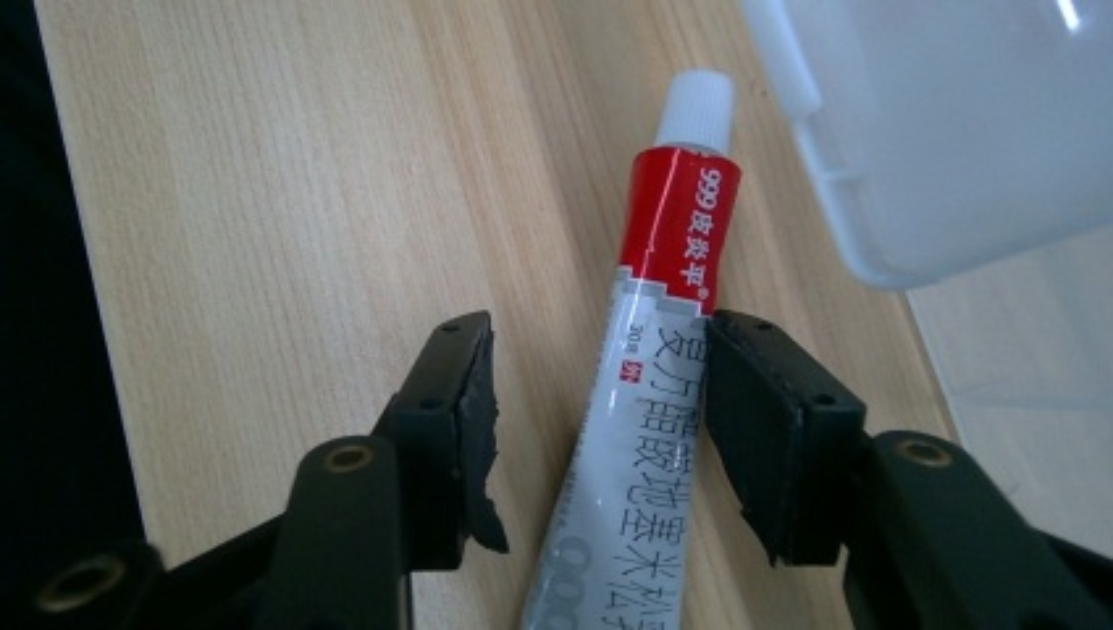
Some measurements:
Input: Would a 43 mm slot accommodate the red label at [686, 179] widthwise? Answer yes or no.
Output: Yes.
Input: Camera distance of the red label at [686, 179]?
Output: 104 mm or so.
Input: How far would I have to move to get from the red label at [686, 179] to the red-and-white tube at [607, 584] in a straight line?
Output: Looks like 74 mm.
